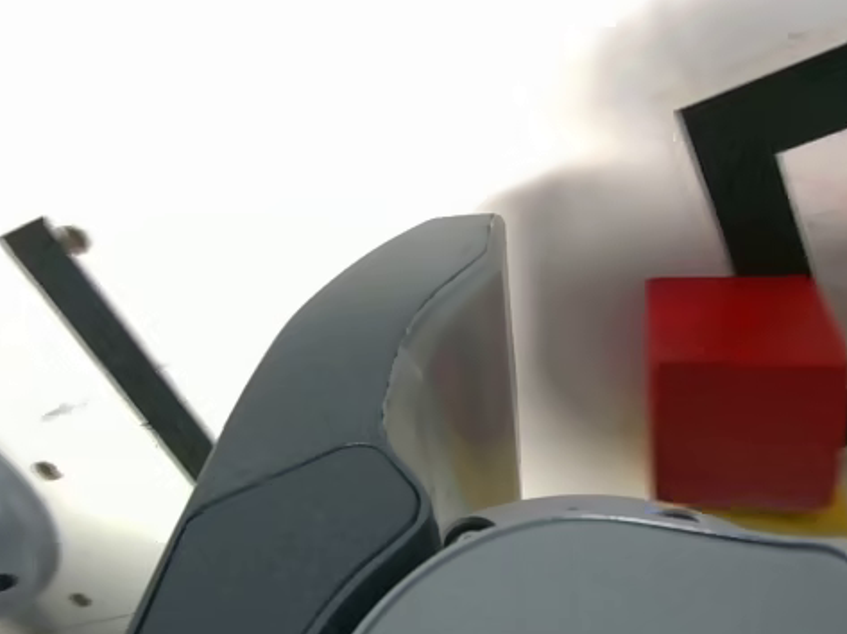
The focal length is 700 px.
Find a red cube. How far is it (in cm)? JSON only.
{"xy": [749, 373], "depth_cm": 14.0}
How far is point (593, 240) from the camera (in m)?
0.177
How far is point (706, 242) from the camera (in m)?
0.173
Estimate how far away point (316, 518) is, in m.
0.068
